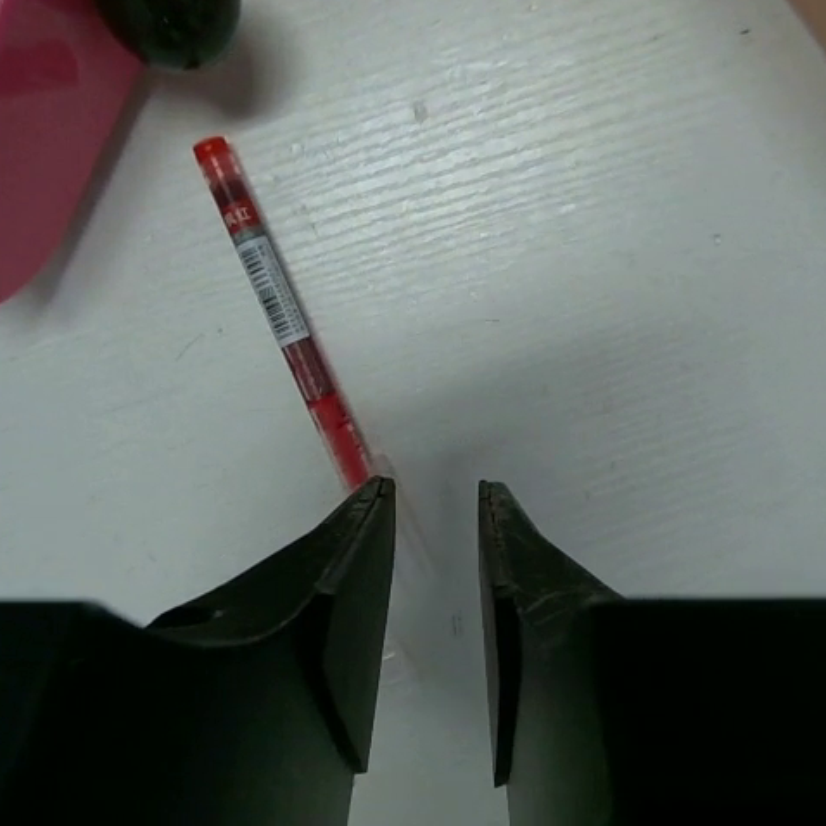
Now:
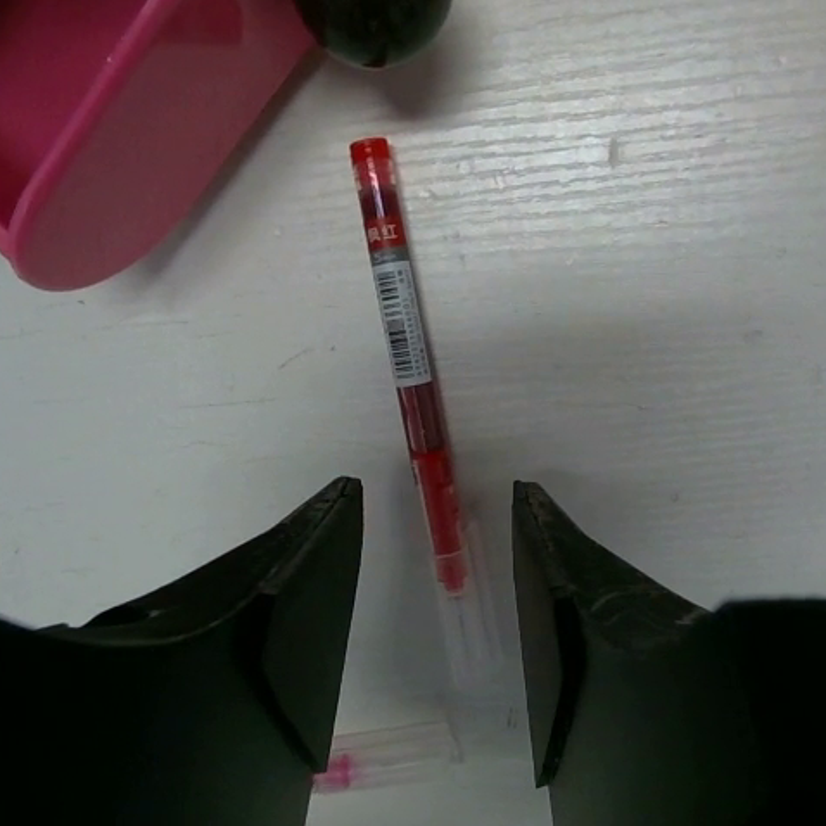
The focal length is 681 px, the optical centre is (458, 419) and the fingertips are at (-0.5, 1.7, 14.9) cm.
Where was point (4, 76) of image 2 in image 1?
out of view
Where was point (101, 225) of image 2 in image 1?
out of view
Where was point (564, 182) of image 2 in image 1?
[383, 143]
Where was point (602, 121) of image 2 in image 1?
[402, 88]
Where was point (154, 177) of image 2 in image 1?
[26, 201]
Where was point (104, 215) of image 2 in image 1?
out of view
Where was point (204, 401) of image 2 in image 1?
[116, 404]
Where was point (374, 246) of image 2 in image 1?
[233, 229]
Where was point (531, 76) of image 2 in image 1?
[335, 61]
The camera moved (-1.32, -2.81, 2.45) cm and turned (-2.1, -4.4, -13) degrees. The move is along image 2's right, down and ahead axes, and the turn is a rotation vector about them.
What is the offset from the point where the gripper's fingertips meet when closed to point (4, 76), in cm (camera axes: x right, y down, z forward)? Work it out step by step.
Same point in image 1: out of view, so can't triangulate
Depth by eye ≈ 14.9 cm
Right of the camera ≈ -10.1 cm
Down from the camera ≈ -7.6 cm
Offset = (right, down, depth) - fingertips = (-10.1, -7.6, 14.9) - (-0.5, 1.7, 14.9) = (-9.6, -9.3, 0.0) cm
Between the fingers? no
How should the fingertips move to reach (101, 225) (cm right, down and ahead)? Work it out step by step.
Same point in image 1: out of view, so can't triangulate
Depth by eye ≈ 13.7 cm
Right of the camera ≈ -7.3 cm
Down from the camera ≈ -4.0 cm
Offset = (right, down, depth) - fingertips = (-7.3, -4.0, 13.7) - (-0.5, 1.7, 14.9) = (-6.8, -5.7, -1.2) cm
Between the fingers? no
